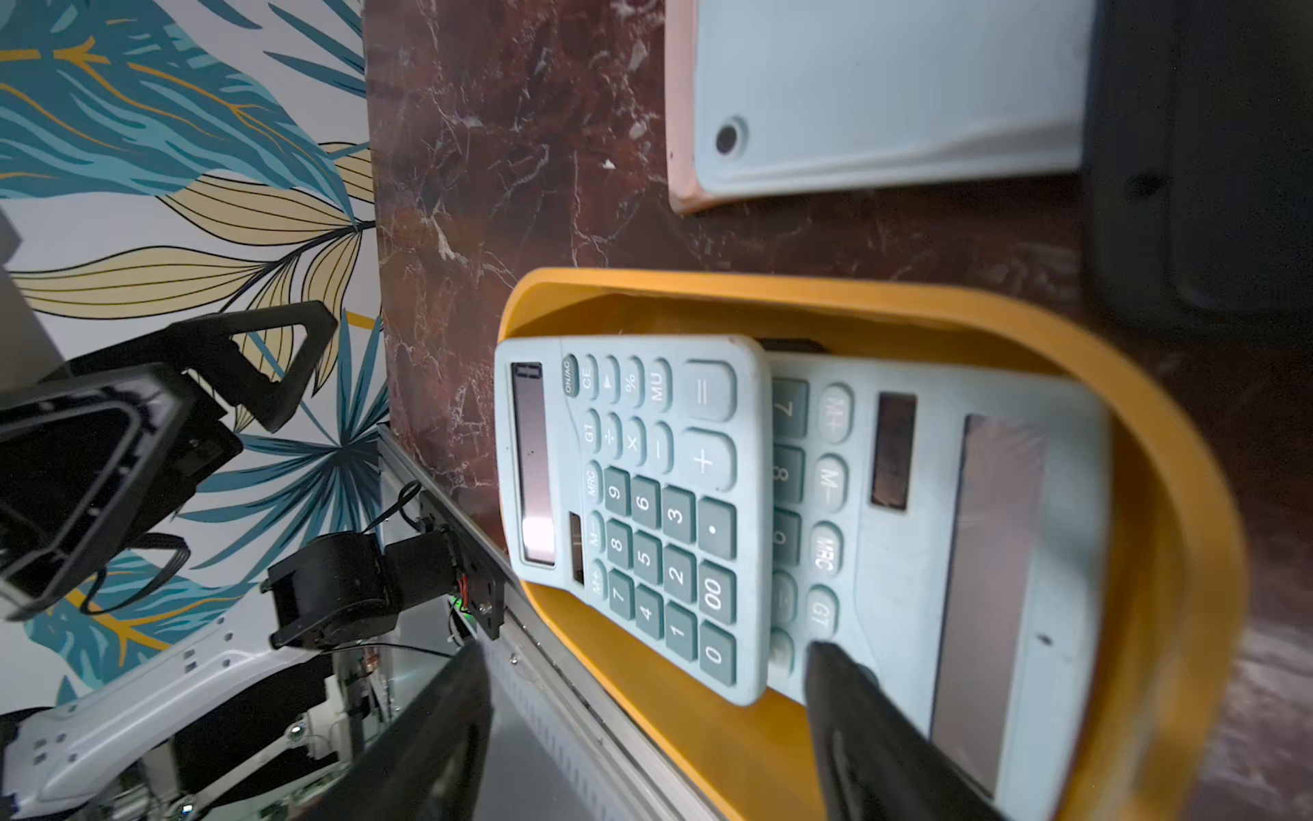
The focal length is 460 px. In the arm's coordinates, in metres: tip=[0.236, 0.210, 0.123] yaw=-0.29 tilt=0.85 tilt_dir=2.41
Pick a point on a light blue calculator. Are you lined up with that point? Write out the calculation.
Light blue calculator: at (763, 500)
Where the gripper would land if it went straight down: (825, 545)
Error right in the image ≈ -0.011 m
Error up in the image ≈ 0.016 m
Image right, in the arm's axes = (cos(yaw), sin(yaw)) = (cos(-0.29), sin(-0.29)) = (0.958, -0.286)
Image up, in the arm's axes = (-sin(yaw), cos(yaw)) = (0.286, 0.958)
Move = error right × image right + error up × image up = -0.011 × (0.958, -0.286) + 0.016 × (0.286, 0.958) = (-0.006, 0.018) m
Goal = tip + move = (0.236, 0.210) + (-0.006, 0.018) = (0.230, 0.228) m
Distance to move = √((-0.006)² + 0.018²) = 0.019 m
Lined up (within 0.02 m)? 0.019 < 0.02, so yes
